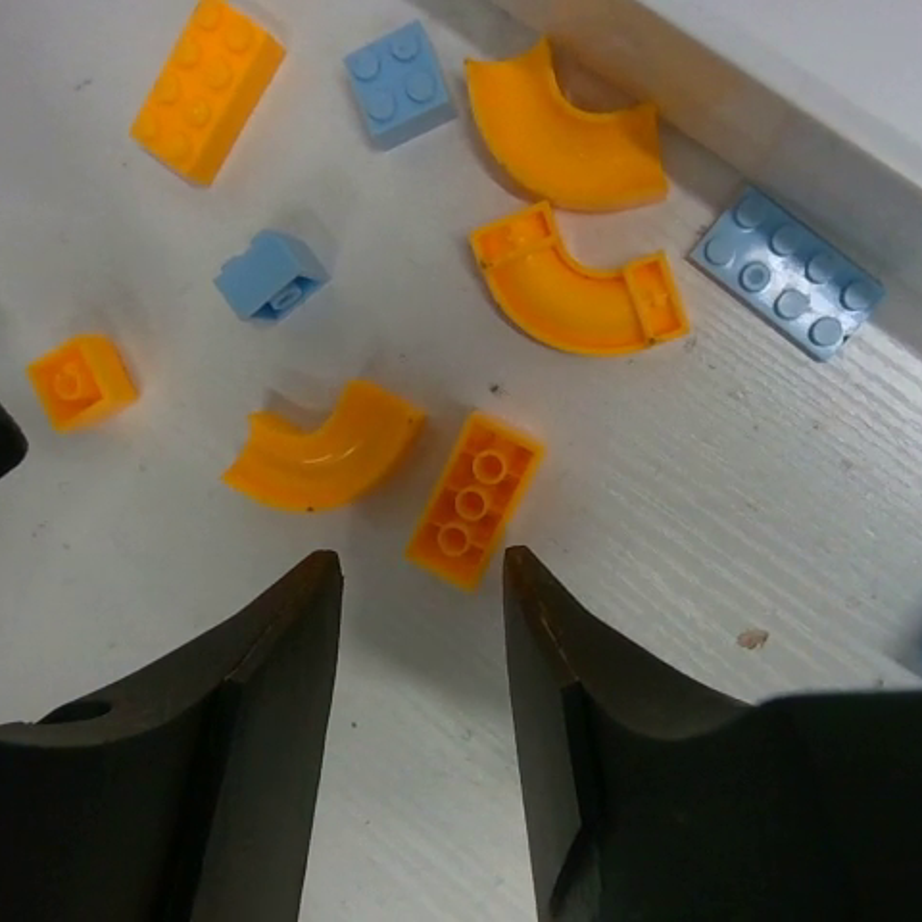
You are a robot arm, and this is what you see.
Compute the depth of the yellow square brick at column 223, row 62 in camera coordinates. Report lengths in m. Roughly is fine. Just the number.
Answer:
0.14
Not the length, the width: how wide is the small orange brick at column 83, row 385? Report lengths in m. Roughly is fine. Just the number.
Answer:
0.02
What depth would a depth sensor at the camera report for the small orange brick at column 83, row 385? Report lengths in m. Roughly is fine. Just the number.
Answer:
0.16
